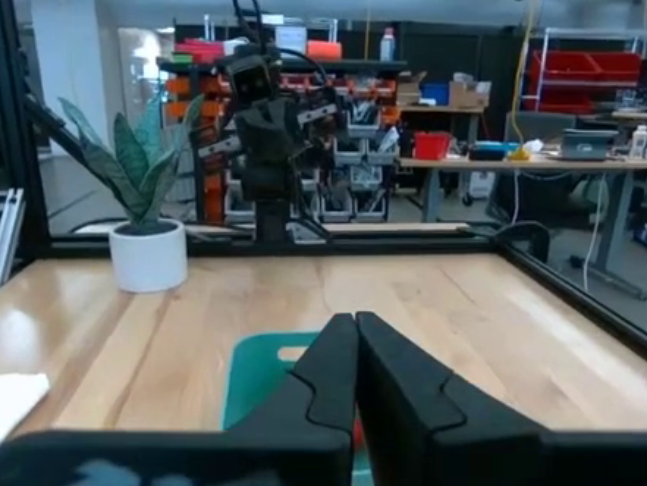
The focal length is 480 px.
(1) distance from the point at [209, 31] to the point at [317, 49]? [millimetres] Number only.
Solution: 1586
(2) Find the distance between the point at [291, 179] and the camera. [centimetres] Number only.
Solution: 69.1
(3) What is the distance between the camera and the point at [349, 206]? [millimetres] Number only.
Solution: 2408
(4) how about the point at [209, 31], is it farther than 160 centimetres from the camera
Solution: Yep
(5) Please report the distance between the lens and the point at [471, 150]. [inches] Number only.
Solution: 98.5
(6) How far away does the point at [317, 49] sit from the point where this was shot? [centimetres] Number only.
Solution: 223.0
